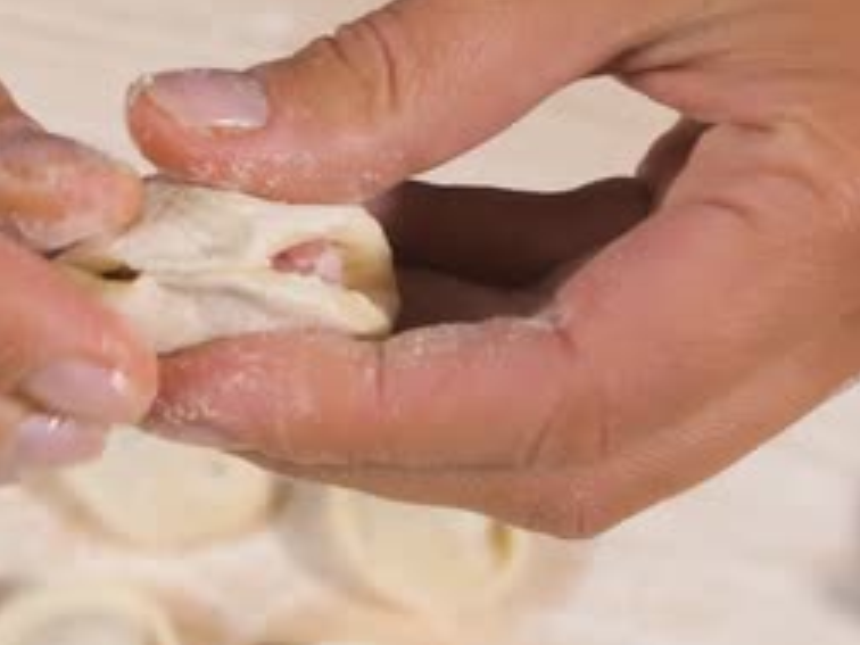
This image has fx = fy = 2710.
### I need the length of the dough piece located at <240, 267>. Measure in meters. Leave out the unit.
0.042

